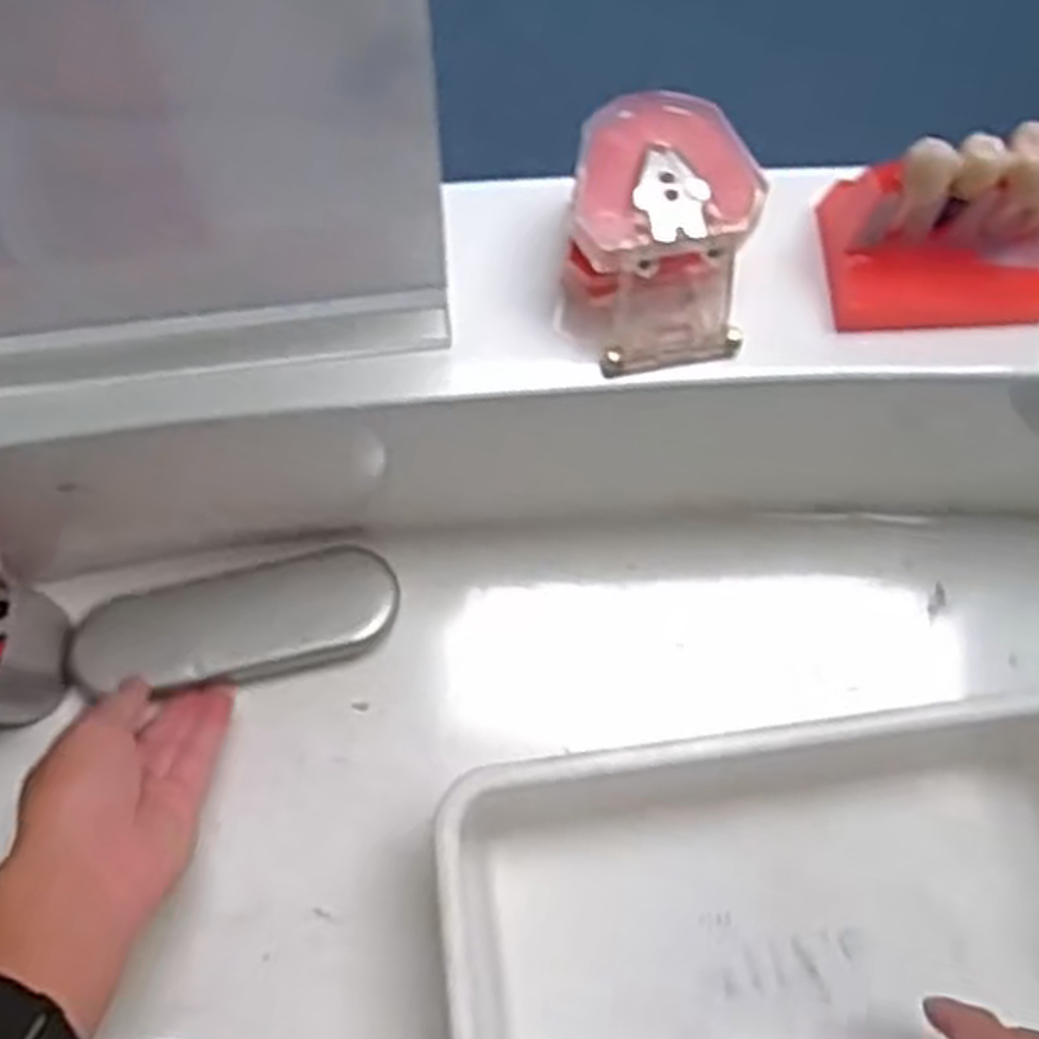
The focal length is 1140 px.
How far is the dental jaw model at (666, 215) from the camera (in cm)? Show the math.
Opposite edges: (677, 92), (634, 374)
True size ≈ 11.5 cm
Size in pixels = √((677 - 634)² + (374 - 92)²) = 285 px
Depth = focal length × true size / size in pixels = 1140 × 11.5 / 285 = 46.0 cm
